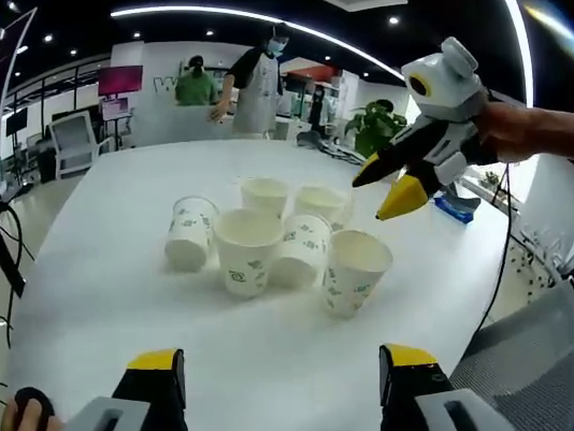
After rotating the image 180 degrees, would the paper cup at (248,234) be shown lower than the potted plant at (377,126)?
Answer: no
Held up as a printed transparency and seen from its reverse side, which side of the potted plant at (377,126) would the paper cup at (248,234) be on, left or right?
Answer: right
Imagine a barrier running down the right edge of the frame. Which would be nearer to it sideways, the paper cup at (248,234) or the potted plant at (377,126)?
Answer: the potted plant
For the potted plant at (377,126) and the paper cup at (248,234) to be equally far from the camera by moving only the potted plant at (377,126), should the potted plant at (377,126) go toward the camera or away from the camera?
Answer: toward the camera
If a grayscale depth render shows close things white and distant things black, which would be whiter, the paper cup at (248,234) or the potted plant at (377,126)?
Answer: the paper cup
